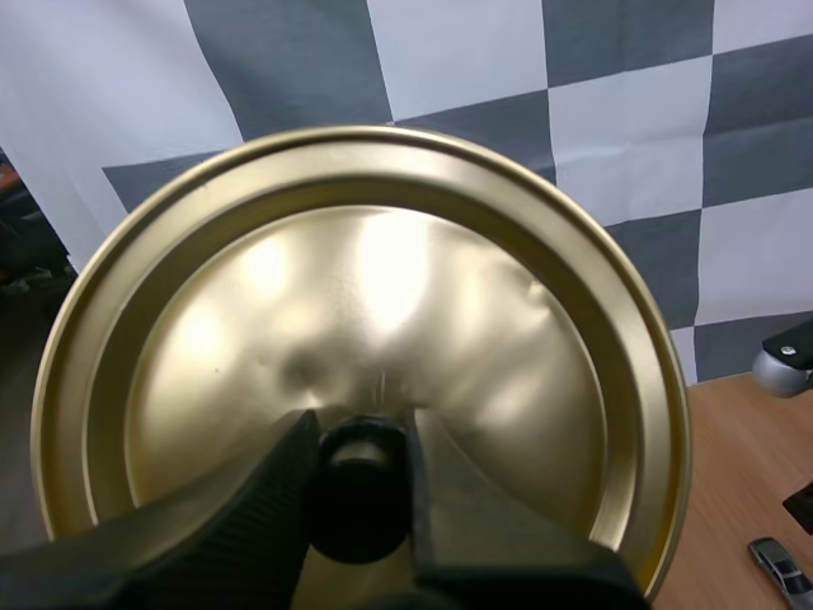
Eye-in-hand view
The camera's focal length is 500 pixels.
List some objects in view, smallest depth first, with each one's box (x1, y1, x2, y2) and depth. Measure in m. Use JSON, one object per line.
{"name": "black plastic part", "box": [304, 417, 410, 564], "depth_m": 0.108}
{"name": "checkered cloth", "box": [0, 0, 813, 383], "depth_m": 0.506}

